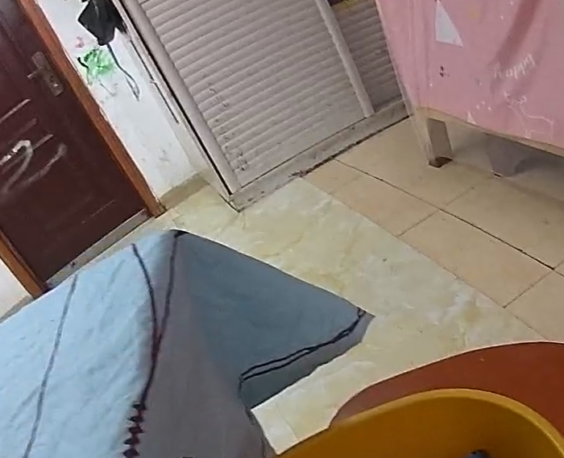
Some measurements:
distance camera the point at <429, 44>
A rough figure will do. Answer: 5 ft
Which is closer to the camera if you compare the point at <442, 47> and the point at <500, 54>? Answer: the point at <500, 54>
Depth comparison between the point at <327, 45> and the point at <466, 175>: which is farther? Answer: the point at <327, 45>
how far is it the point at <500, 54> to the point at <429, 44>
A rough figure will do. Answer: 1 ft
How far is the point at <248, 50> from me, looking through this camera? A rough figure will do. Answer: 7 ft
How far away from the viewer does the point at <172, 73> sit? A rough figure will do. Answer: 6 ft
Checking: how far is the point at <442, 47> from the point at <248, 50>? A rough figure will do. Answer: 3 ft
